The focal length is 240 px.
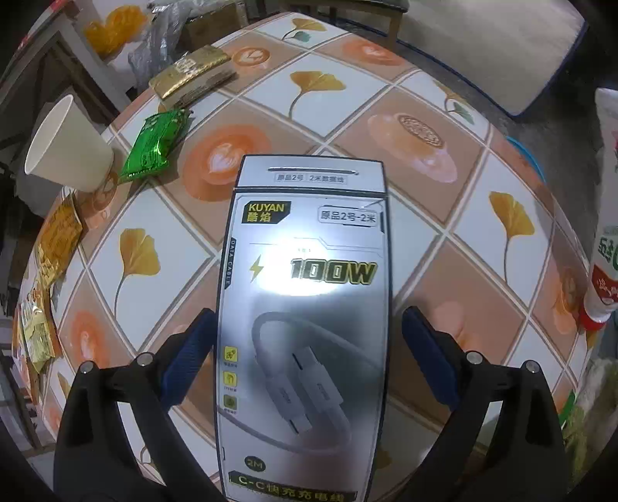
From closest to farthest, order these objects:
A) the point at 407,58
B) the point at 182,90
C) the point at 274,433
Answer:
1. the point at 274,433
2. the point at 182,90
3. the point at 407,58

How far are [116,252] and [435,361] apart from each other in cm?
21.0

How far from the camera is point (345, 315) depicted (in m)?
0.10

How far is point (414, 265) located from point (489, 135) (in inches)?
6.10

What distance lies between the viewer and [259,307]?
0.10 metres

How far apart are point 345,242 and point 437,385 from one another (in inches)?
3.00

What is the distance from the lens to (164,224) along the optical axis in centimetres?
13.9

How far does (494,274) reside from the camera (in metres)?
0.12

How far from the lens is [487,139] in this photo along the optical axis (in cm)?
15.0

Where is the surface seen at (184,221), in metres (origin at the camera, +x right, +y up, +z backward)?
(-0.083, 0.016, -0.139)

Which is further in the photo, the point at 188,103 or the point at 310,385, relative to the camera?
the point at 188,103

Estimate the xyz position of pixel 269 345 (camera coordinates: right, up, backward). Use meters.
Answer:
(-0.019, -0.045, -0.099)

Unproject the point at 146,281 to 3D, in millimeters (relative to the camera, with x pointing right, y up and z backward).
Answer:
(-110, -24, -130)

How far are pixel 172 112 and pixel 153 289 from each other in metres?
0.14

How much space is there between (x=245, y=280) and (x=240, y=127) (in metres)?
0.12

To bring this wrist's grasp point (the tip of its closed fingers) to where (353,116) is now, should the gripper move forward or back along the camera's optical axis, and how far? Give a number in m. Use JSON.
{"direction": "forward", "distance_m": 0.025}

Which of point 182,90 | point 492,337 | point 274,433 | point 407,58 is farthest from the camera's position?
point 407,58

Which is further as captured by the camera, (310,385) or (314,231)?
(314,231)

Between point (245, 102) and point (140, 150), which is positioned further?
point (245, 102)

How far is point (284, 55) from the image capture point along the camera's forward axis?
0.18 meters

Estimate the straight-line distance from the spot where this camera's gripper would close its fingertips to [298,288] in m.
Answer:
0.03

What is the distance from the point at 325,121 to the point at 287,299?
12.7 cm

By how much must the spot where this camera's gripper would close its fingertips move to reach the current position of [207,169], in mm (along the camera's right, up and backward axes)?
(-72, 88, -18)

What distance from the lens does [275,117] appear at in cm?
15.8

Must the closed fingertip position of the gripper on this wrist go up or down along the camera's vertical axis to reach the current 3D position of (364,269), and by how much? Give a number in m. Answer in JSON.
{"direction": "up", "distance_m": 0.024}

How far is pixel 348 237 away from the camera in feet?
0.37

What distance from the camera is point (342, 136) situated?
151 millimetres
